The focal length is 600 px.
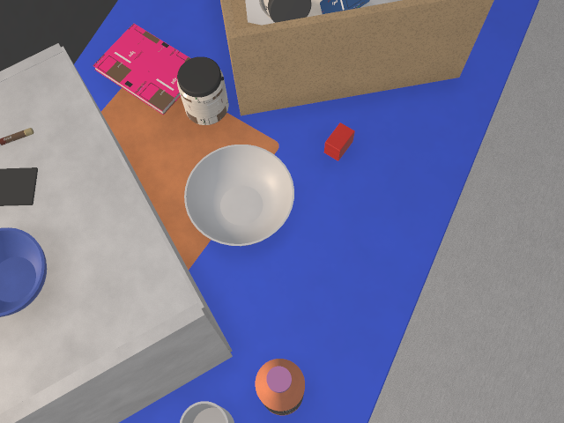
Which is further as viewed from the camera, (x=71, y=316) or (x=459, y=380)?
(x=459, y=380)

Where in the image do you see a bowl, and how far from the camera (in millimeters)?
(0, 272), 643 millimeters

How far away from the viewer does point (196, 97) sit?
98.3cm

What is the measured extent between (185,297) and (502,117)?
166.6 centimetres

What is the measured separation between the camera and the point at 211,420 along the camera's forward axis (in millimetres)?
882

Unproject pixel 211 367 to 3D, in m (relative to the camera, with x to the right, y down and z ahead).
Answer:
(-0.108, 0.239, 0.905)

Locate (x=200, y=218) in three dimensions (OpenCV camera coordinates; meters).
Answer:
(-0.134, 0.011, 0.976)

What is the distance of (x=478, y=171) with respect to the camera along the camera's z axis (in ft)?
6.398

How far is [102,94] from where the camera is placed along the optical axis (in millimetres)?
1099

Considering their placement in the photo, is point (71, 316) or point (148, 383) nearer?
point (71, 316)

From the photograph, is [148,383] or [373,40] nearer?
[148,383]

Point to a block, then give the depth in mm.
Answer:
(339, 141), 1008 mm

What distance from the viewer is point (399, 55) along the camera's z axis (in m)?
0.994

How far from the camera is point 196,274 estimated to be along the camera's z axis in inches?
38.13

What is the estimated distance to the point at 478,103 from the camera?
42.32 inches

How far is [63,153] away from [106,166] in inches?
2.28

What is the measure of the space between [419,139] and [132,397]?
2.076ft

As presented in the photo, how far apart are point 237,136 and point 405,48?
31.9 centimetres

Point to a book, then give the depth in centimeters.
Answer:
(144, 68), 110.2 centimeters

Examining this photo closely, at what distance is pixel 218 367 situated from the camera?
914 millimetres
